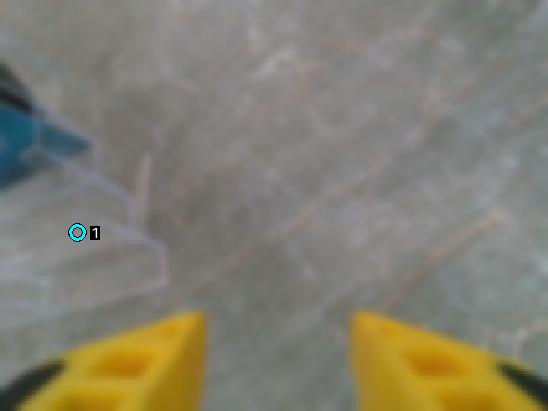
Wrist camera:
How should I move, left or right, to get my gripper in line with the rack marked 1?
left
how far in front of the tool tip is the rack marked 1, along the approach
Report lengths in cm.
11.4 centimetres forward.
